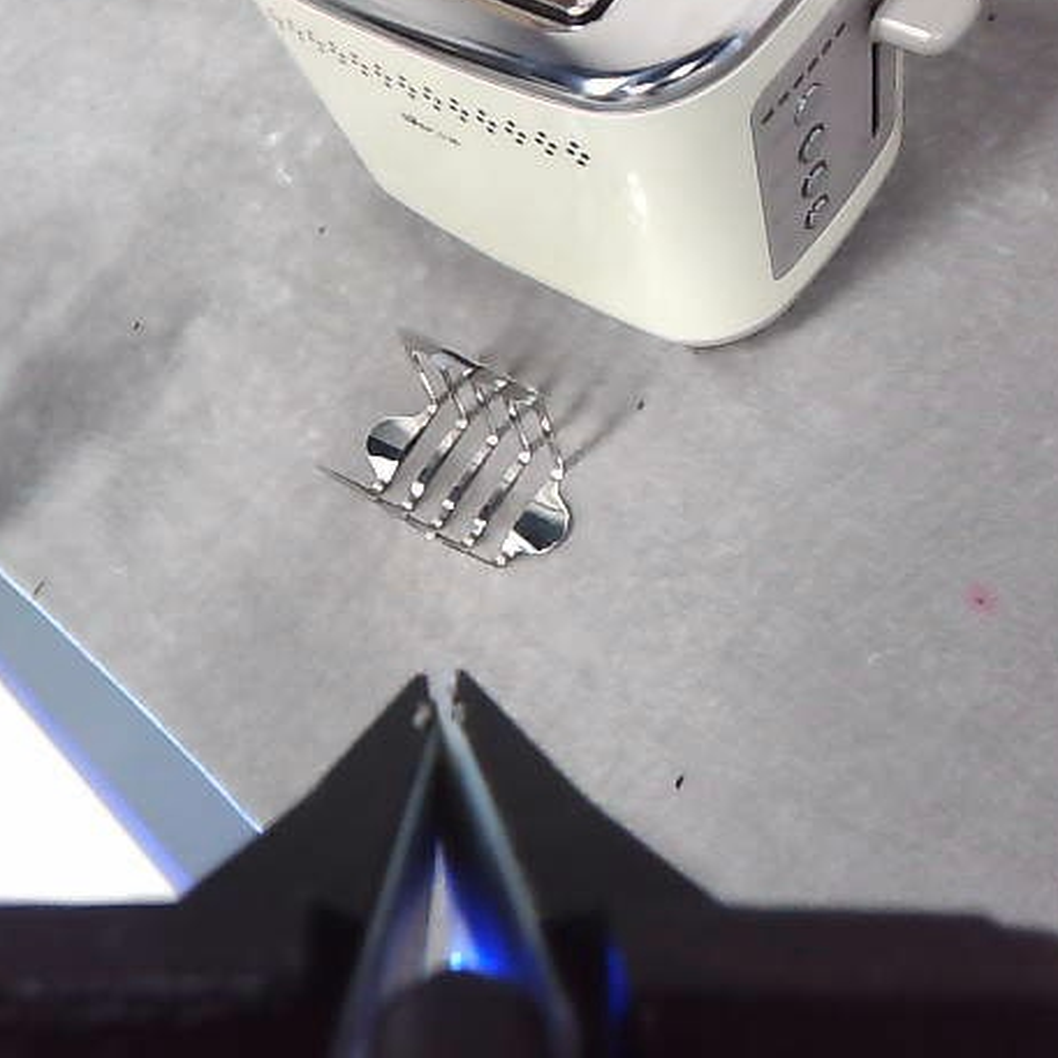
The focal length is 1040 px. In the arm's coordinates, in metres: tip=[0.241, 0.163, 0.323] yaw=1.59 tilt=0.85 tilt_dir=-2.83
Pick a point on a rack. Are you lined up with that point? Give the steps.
Rack: pixel (468, 464)
Where the gripper would land if lowered straight down: (689, 917)
Offset right in the image: about -0.084 m
Offset up in the image: about 0.198 m
Image right, in the arm's axes = (cos(yaw), sin(yaw)) = (cos(1.59), sin(1.59)) = (-0.019, 1.000)
Image up, in the arm's axes = (-sin(yaw), cos(yaw)) = (-1.000, -0.019)
Move = offset right * image right + offset up * image up = -0.084 * (-0.019, 1.000) + 0.198 * (-1.000, -0.019) = (-0.196, -0.088) m
Goal = tip + move = (0.241, 0.163) + (-0.196, -0.088) = (0.045, 0.075) m
Length of the move = sqrt((-0.196)^2 + (-0.088)^2) = 0.215 m
Lined up (within 0.02 m)? 0.215 >= 0.02, so no
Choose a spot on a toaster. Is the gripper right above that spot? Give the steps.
Toaster: pixel (610, 156)
Where the gripper would land if lowered straight down: (689, 917)
Offset right in the image: about 0.008 m (measured parallel to the ground, though from here the point appears left of the landing spot)
Offset up in the image: about 0.222 m
Image right, in the arm's axes = (cos(yaw), sin(yaw)) = (cos(1.59), sin(1.59)) = (-0.019, 1.000)
Image up, in the arm's axes = (-sin(yaw), cos(yaw)) = (-1.000, -0.019)
Move = offset right * image right + offset up * image up = 0.008 * (-0.019, 1.000) + 0.222 * (-1.000, -0.019) = (-0.222, 0.004) m
Goal = tip + move = (0.241, 0.163) + (-0.222, 0.004) = (0.019, 0.167) m
Length of the move = sqrt((-0.222)^2 + 0.004^2) = 0.222 m
Lined up (within 0.02 m)? 0.222 >= 0.02, so no
